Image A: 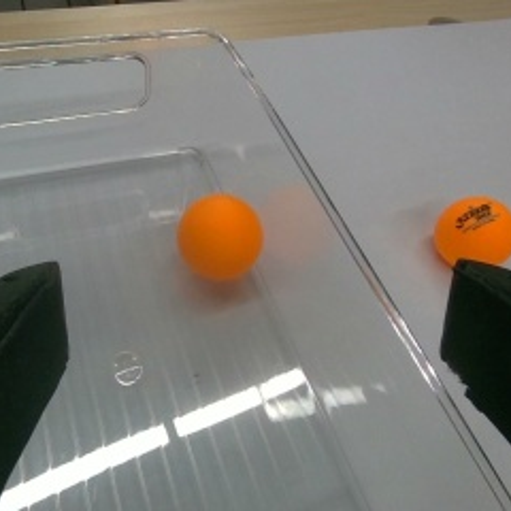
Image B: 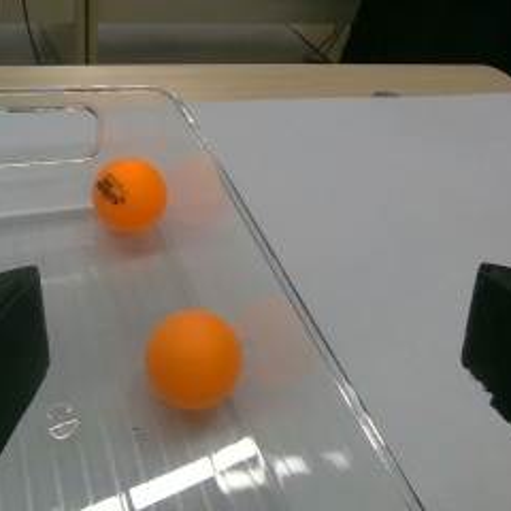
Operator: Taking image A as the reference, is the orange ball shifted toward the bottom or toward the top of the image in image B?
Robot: toward the bottom
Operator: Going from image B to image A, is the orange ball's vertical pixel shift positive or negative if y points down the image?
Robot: negative
